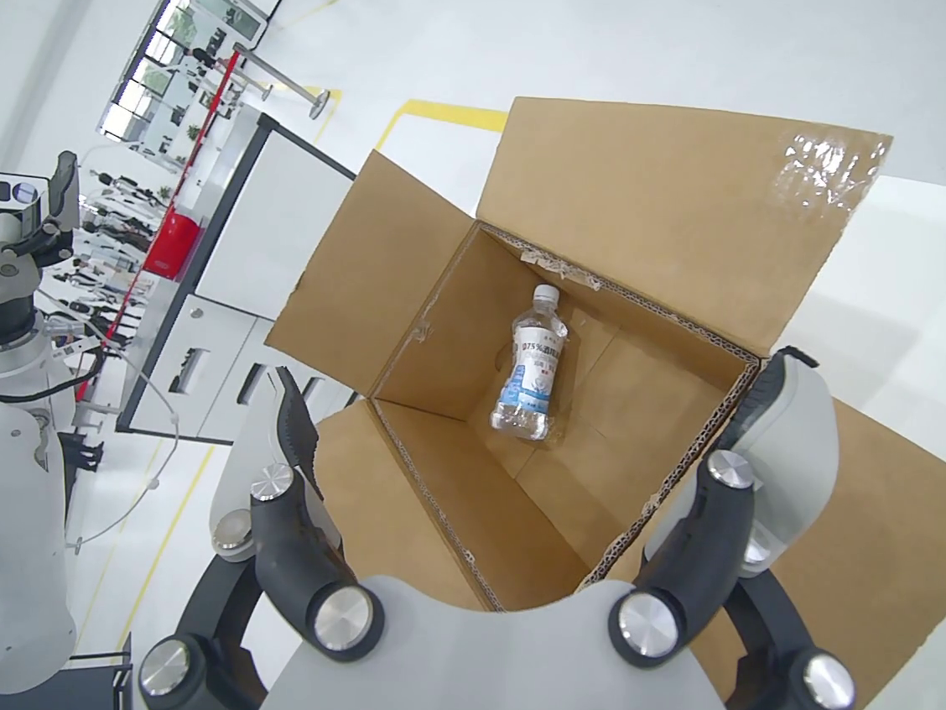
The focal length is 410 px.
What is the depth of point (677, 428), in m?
0.38
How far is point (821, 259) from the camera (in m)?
0.19
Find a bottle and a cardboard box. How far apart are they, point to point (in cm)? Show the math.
Bottle: at (539, 336), depth ≈ 43.7 cm
Cardboard box: at (681, 234), depth ≈ 24.7 cm
Offset in the image plane ≈ 9.7 cm
Depth offset = 43.7 - 24.7 = 19.0 cm
Total distance = √(offset in the image plane² + depth offset²) = √(9.7² + 19.0²) = 21.3 cm
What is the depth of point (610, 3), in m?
1.58
